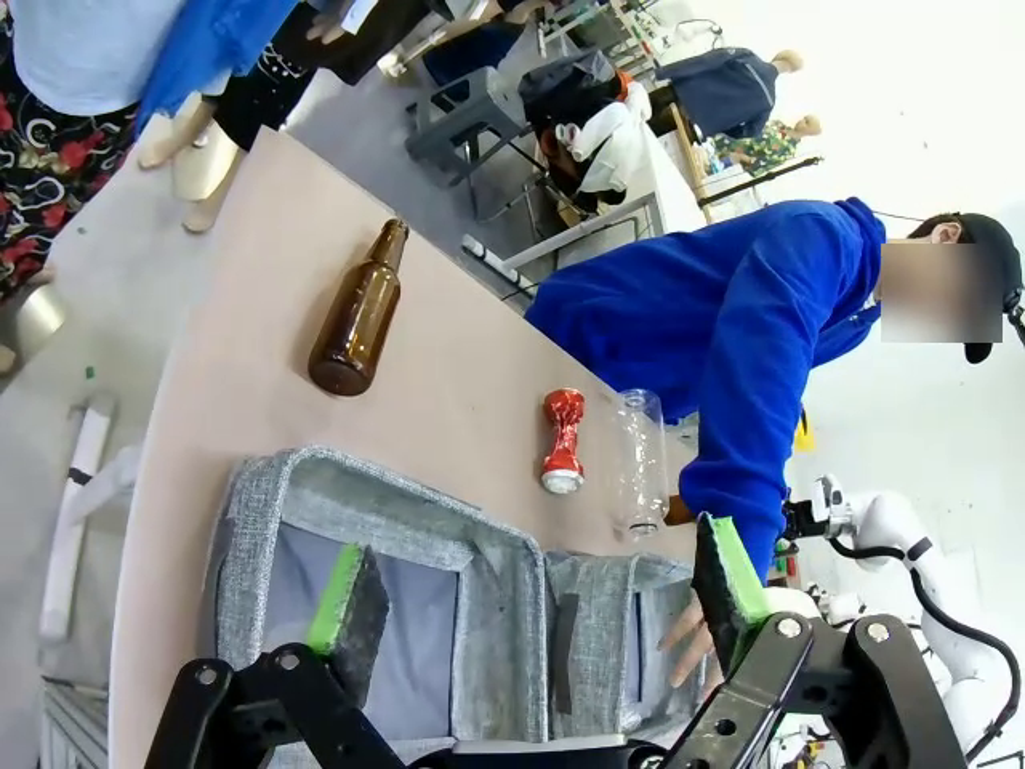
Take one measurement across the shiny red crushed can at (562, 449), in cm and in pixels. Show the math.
Actual size ≈ 12.9 cm
Opposite edges: (562, 390), (562, 492)
Size in pixels = 492 - 390 = 102 px
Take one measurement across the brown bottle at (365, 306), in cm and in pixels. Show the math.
Actual size ≈ 5.0 cm
Opposite edges: (336, 297), (391, 315)
Size in pixels = sqrt((391 - 336)^2 + (315 - 297)^2) = 58 px
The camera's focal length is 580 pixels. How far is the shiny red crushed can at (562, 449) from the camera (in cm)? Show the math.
Distance from the camera = focal length * actual size / size in pixels = 580 * 12.9 / 102 = 73.4 cm
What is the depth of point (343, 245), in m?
0.54
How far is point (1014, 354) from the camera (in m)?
2.77
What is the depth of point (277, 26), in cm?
37.8
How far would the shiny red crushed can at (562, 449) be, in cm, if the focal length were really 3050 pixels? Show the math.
Distance from the camera = focal length * actual size / size in pixels = 3050 * 12.9 / 102 = 385.7 cm
